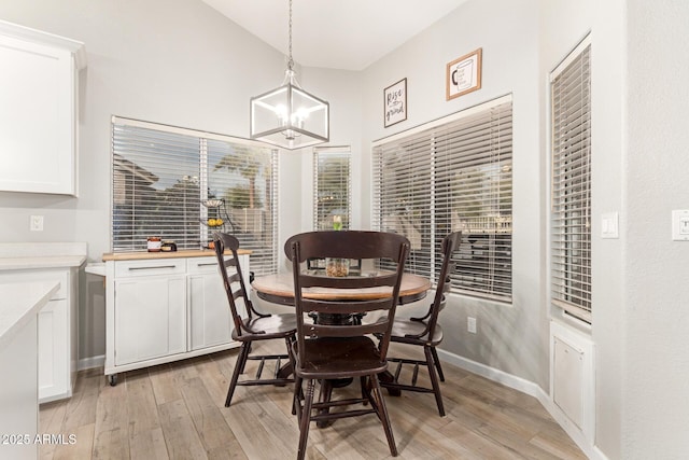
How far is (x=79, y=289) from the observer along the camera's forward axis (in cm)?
265

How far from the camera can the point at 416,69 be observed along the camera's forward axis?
3.31 metres

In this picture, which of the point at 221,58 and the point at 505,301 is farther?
the point at 221,58

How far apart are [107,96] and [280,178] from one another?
1.74 meters

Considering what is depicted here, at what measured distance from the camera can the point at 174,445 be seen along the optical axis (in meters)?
1.72

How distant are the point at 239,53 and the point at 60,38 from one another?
63.3 inches

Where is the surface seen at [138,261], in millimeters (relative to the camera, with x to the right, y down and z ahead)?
(-1589, 241, 2549)

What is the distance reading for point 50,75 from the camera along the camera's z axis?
2316 mm

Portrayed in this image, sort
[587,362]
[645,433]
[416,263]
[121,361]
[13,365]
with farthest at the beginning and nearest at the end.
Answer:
1. [416,263]
2. [121,361]
3. [587,362]
4. [645,433]
5. [13,365]

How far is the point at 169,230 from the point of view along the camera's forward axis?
3.19 m

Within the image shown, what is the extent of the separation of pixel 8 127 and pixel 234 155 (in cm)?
175

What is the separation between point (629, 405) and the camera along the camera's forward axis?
1.44m

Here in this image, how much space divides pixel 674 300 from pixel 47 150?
368cm

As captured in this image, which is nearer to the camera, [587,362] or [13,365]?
[13,365]

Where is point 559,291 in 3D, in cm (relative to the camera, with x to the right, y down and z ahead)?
(136, 39, 210)

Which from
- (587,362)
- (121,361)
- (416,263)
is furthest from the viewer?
(416,263)

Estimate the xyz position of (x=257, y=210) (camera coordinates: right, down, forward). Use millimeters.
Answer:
(-990, -221, 3779)

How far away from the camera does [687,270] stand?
1339mm

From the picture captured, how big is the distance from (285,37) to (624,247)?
360 centimetres

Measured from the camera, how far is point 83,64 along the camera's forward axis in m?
2.59

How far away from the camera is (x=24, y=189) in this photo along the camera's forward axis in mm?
2275

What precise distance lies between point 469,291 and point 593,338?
3.86 ft

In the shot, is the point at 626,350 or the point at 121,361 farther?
the point at 121,361
